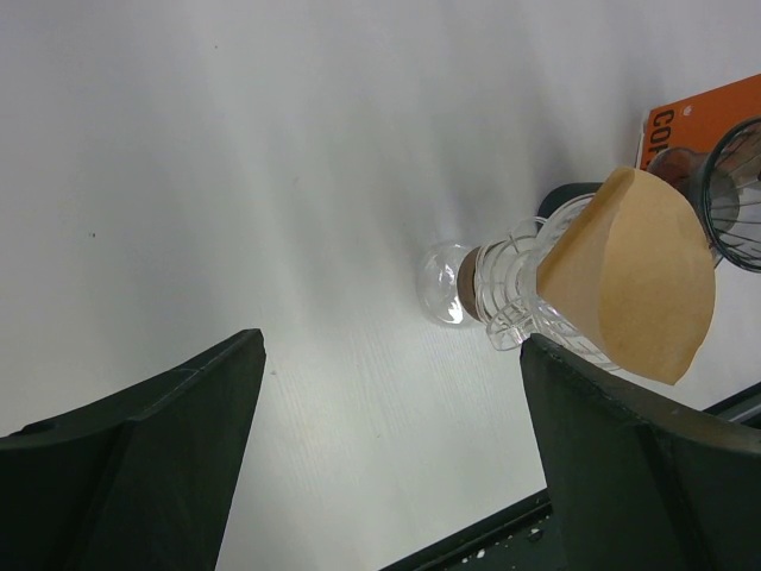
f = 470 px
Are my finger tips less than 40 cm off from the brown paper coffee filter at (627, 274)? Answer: yes
